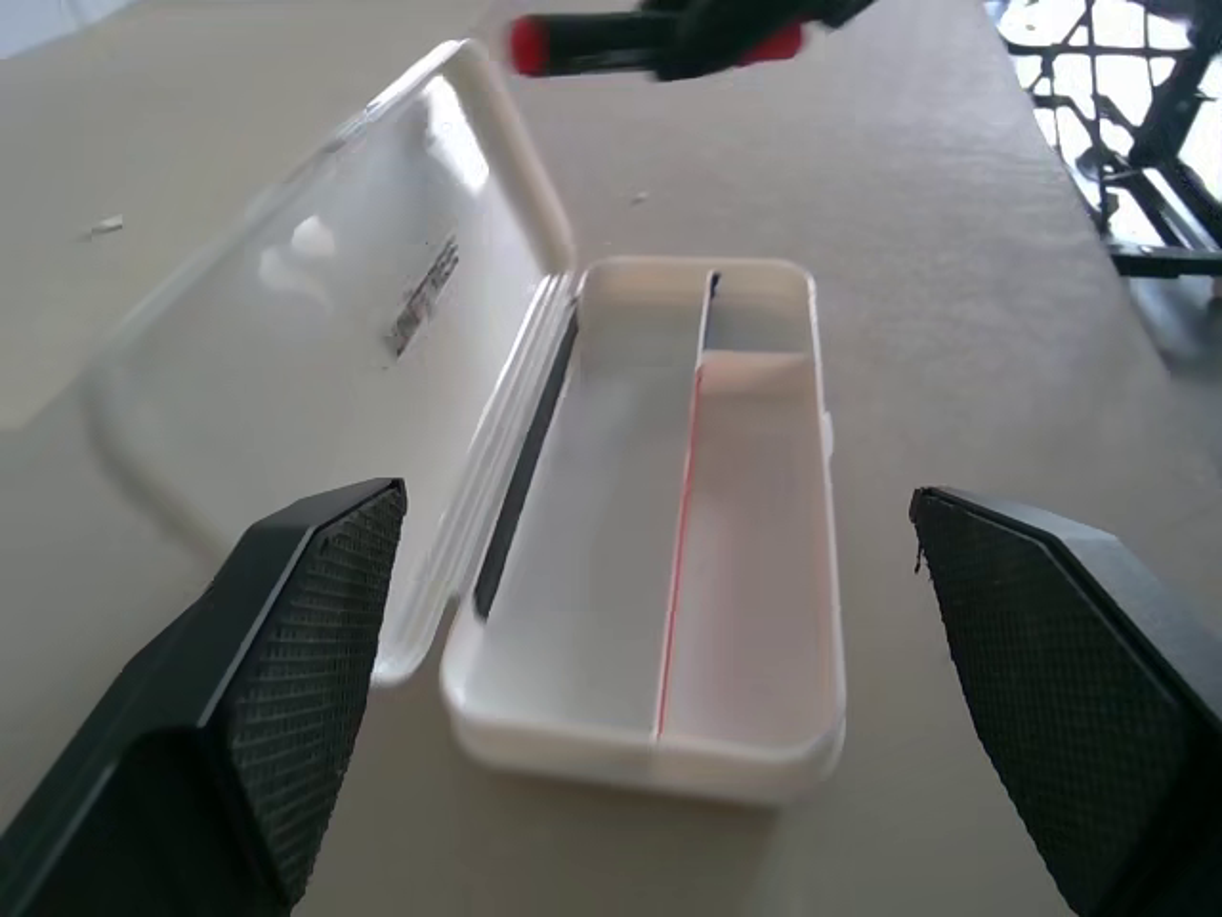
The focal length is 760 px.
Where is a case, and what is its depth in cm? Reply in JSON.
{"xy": [604, 438], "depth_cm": 23.0}
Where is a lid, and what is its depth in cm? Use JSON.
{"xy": [367, 333], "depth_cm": 18.3}
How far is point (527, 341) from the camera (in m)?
0.264
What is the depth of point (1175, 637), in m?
0.063
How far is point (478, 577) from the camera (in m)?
0.194
